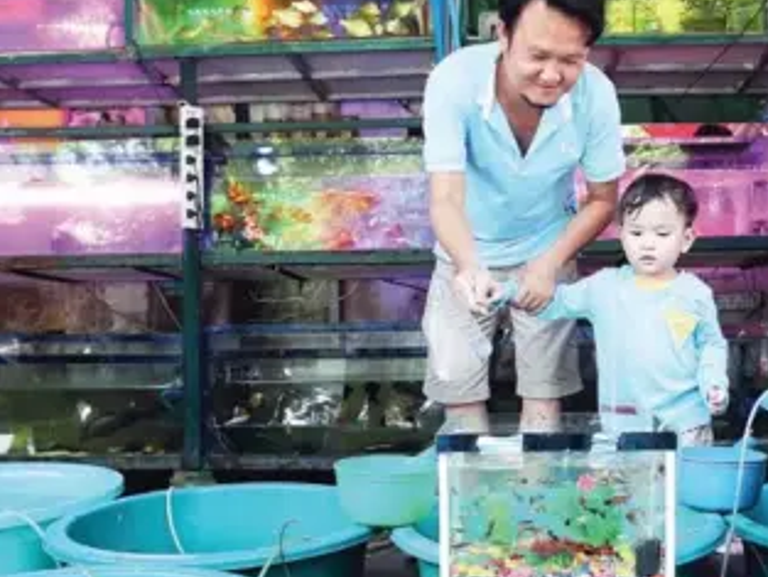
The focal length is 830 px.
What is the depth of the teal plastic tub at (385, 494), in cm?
152.3
